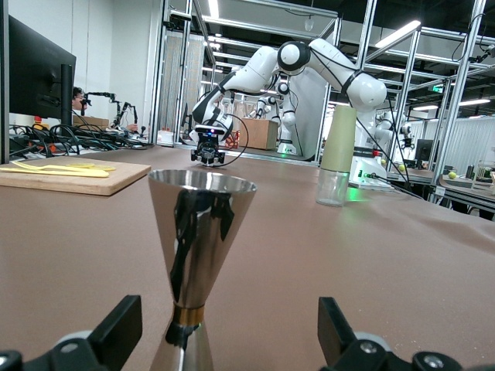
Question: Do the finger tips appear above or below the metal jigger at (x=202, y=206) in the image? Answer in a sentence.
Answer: In the image, the finger tips are below the metal jigger at (x=202, y=206).

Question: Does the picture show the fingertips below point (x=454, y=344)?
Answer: No.

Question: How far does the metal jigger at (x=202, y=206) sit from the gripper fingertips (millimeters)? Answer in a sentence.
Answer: The metal jigger at (x=202, y=206) is located 73 mm from the end effector's fingertips.

